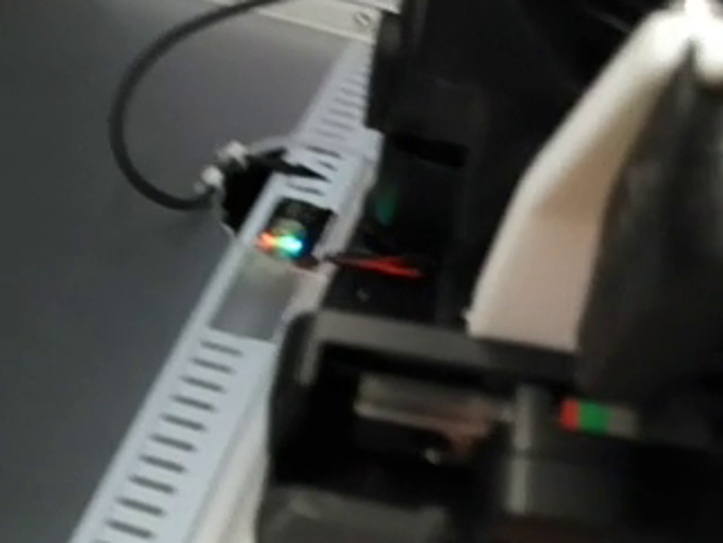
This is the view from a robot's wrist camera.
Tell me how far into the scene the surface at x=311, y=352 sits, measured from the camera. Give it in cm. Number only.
14.3

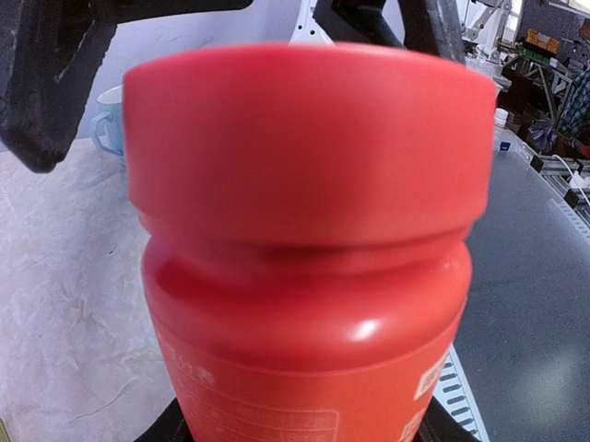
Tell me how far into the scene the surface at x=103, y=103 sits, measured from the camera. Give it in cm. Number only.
36.1

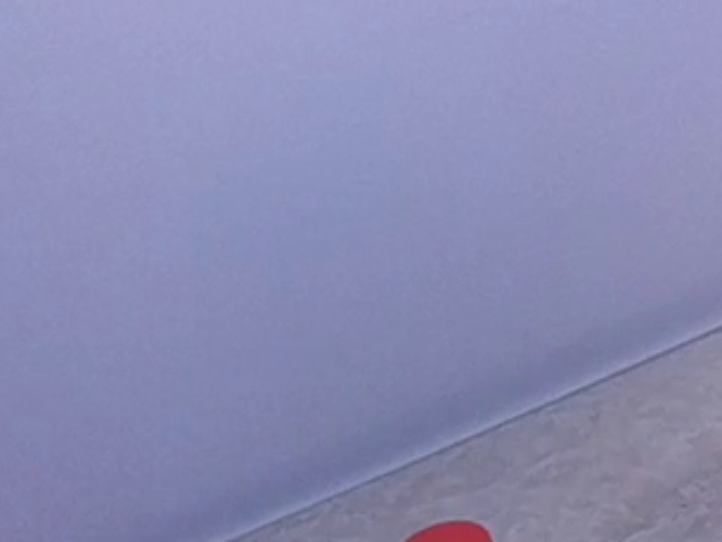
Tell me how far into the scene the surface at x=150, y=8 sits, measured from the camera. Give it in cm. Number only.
63.0

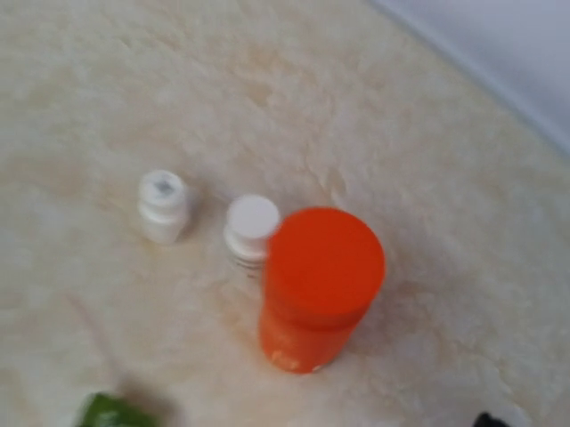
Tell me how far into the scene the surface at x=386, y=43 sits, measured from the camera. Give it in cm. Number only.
44.0

